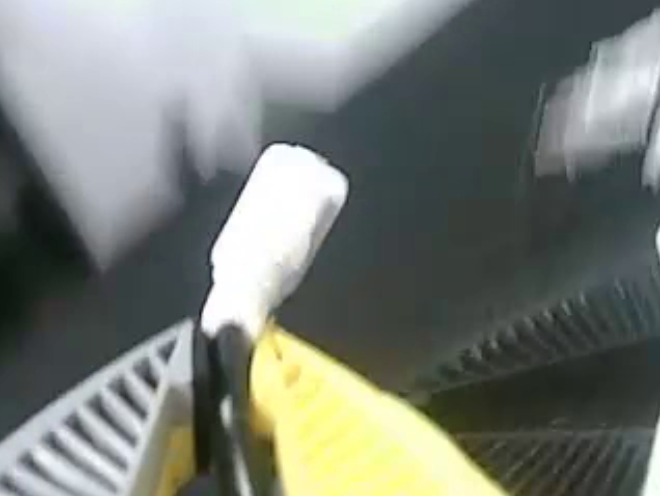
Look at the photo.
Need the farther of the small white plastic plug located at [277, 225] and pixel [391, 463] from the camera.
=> The small white plastic plug located at [277, 225] is the more distant one.
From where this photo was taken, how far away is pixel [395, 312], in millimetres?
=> It's 433 mm away.
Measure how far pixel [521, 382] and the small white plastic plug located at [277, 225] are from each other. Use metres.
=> Roughly 0.064 m.
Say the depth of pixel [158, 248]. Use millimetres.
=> I'd say 546 mm.
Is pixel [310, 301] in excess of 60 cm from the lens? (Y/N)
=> N
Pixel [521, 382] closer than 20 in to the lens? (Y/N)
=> Y
